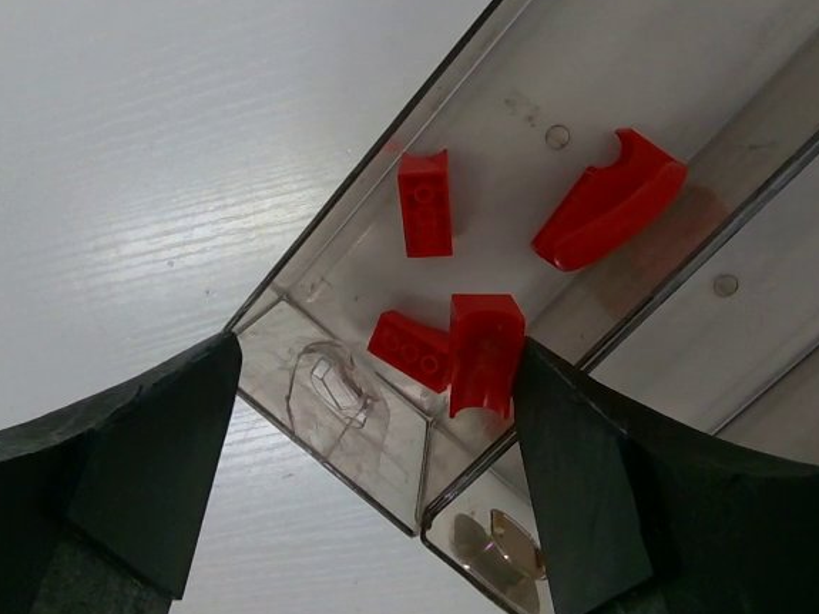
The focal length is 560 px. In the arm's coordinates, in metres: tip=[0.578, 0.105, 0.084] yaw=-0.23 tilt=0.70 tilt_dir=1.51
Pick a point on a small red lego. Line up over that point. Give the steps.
Small red lego: pixel (410, 345)
Going straight down, the gripper lands at: (402, 298)
Offset right in the image ≈ 0.004 m
Offset up in the image ≈ -0.014 m
Image right, in the arm's axes = (cos(yaw), sin(yaw)) = (cos(-0.23), sin(-0.23)) = (0.974, -0.228)
Image up, in the arm's axes = (-sin(yaw), cos(yaw)) = (0.228, 0.974)
Move = offset right · image right + offset up · image up = 0.004 · (0.974, -0.228) + (-0.014) · (0.228, 0.974) = (0.001, -0.015) m
Goal = tip + move = (0.578, 0.105) + (0.001, -0.015) = (0.579, 0.090) m
Length of the move = √(0.001² + (-0.015)²) = 0.015 m
Lined up to begin with (within 0.02 m)? 0.015 < 0.02, so yes
